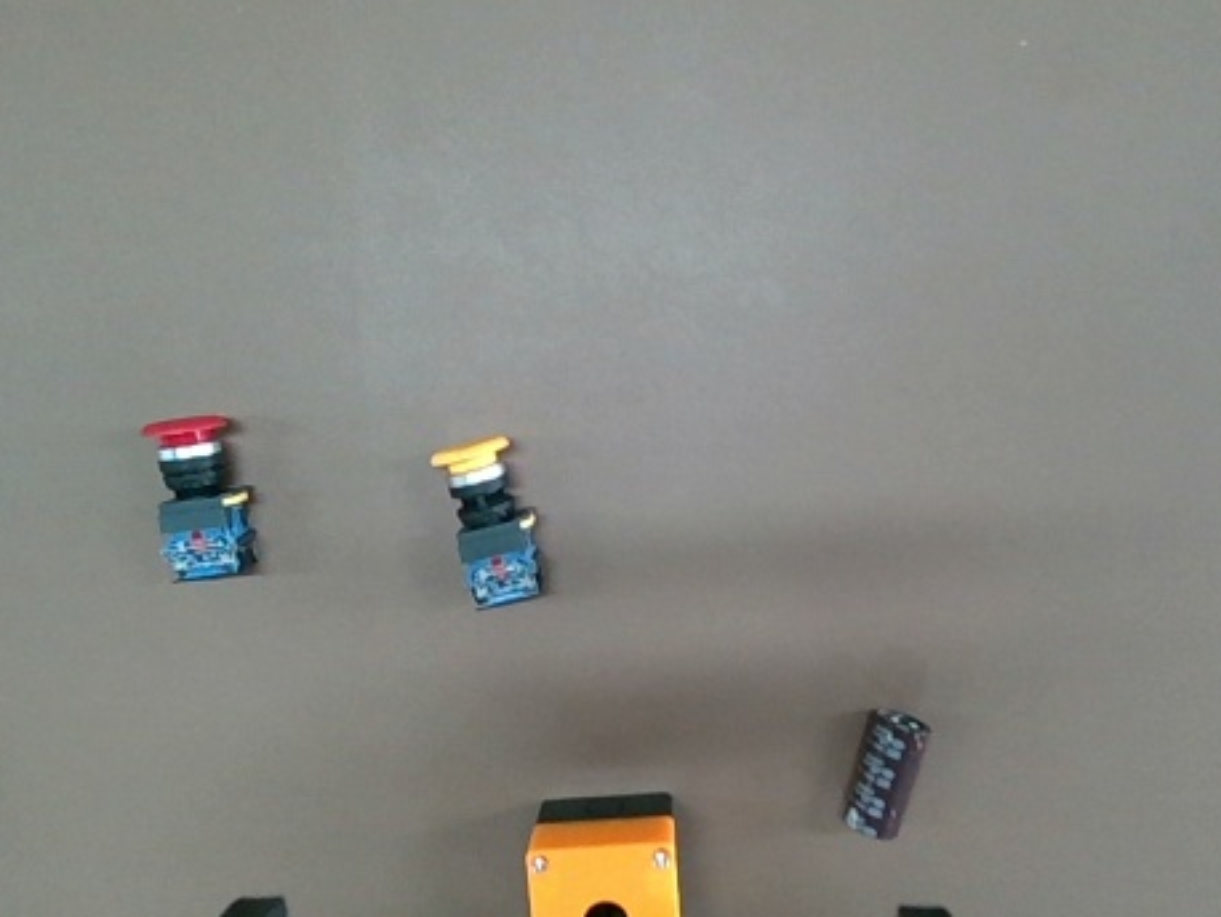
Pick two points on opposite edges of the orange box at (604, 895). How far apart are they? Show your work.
Real size ~ 7.1 cm
Opposite edges: (531, 901), (677, 891)
Apparent size = sqrt((677 - 531)**2 + (901 - 891)**2) = 146 px
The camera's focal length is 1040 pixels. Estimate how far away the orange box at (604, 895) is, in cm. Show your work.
Distance = focal length * real size / apparent size = 1040 * 7.1 / 146 = 50.6 cm
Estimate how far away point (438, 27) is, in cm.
48.4
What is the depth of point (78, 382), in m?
0.511
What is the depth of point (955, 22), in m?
0.486
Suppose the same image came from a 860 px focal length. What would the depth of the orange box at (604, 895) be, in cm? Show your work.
Distance = focal length * real size / apparent size = 860 * 7.1 / 146 = 41.8 cm
